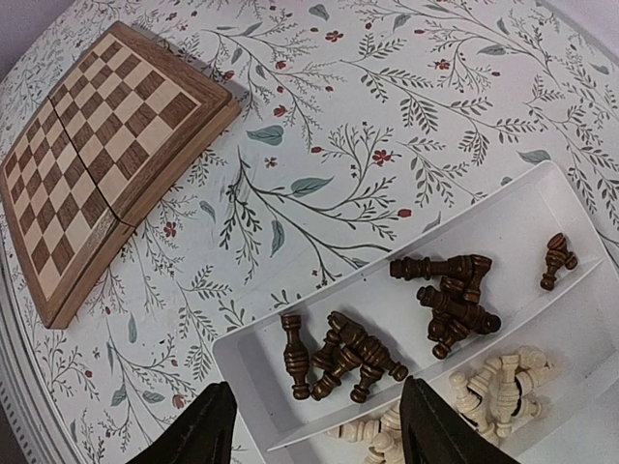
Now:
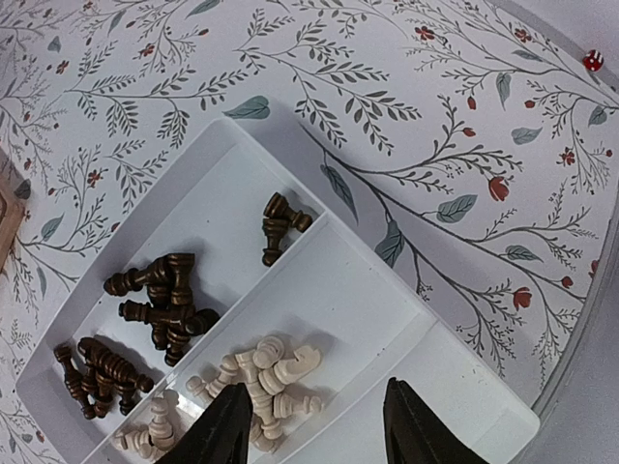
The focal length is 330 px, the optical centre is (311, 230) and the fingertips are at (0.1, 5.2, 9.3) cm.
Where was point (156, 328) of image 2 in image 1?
[437, 317]
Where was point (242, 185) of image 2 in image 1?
[531, 217]
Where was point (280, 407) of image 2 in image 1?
[523, 407]
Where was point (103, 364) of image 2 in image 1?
[360, 344]
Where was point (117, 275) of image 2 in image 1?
[409, 260]
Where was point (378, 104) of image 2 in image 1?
[615, 190]
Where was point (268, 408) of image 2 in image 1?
[514, 407]
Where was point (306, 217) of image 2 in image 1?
[574, 259]
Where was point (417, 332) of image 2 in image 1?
out of view
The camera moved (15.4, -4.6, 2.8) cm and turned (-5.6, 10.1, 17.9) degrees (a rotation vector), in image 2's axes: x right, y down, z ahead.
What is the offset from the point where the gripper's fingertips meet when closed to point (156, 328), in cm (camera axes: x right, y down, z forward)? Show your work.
Match in image 1: (437, 317)
Lens distortion: too large to triangulate
Depth ≈ 18.2 cm
Right of the camera ≈ -9.5 cm
Down from the camera ≈ 6.0 cm
From the fingertips = (right, down, depth) - fingertips = (-9.5, 6.0, 18.2) - (0.1, 5.2, 9.3) = (-9.6, 0.8, 8.9) cm
Between the fingers? no
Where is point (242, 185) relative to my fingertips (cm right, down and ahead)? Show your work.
Match in image 1: (531, 217)
Lens distortion: too large to triangulate
Depth ≈ 20.0 cm
Right of the camera = (x - centre x) · depth / focal length = (242 - 311) · 20.0 / 330 = -4.2 cm
Down from the camera = (y - centre y) · depth / focal length = (185 - 230) · 20.0 / 330 = -2.7 cm
From the fingertips = (right, down, depth) - fingertips = (-4.2, -2.7, 20.0) - (0.1, 5.2, 9.3) = (-4.3, -7.9, 10.7) cm
Between the fingers? no
